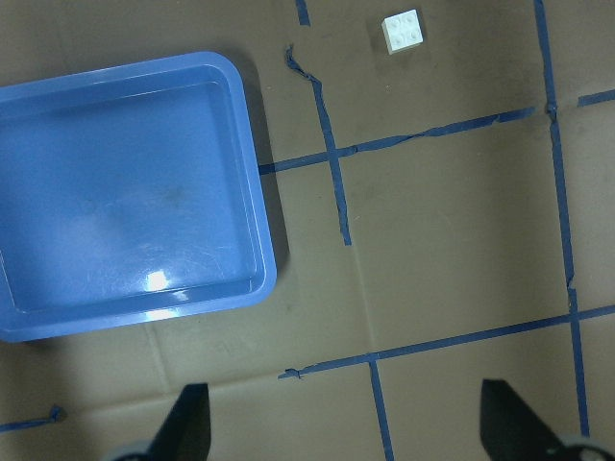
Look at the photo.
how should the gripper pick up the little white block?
Come straight down over it and close gently on two opposite sides, since it's small and has clear space around it.
Checking: how far is the tray seen at <124, 192> from my camera right now in cm? Leave out the unit.
49
I need the actual distance from the block seen at <402, 31> to the tray seen at <124, 192>, not the on-screen one. Give it in cm. Leave out the unit.
34
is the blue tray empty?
Yes, there's nothing in the tray, just some light reflecting off it.
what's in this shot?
A blue tray and a small white block sit on a tan surface marked with strips of dark blue tape, with dark gripper fingertips at the bottom edge.
